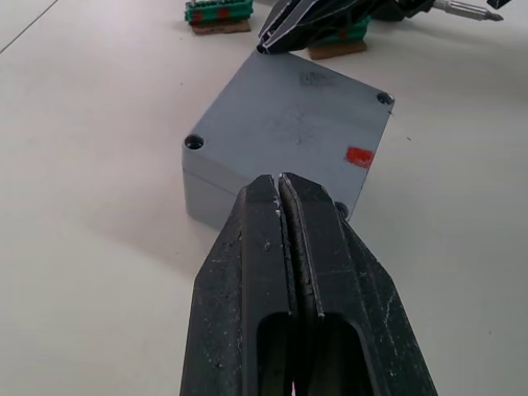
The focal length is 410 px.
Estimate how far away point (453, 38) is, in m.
0.30
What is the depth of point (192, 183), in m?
0.17
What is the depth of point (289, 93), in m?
0.18
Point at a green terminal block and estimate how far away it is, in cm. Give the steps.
Pixel: (223, 9)
Endpoints: (186, 9), (252, 4)
Apparent size = sqrt((252 - 186)^2 + (9 - 4)^2) = 66 px
True size ≈ 4.5 cm
Depth = focal length * true size / apparent size = 410 * 4.5 / 66 = 28.0 cm
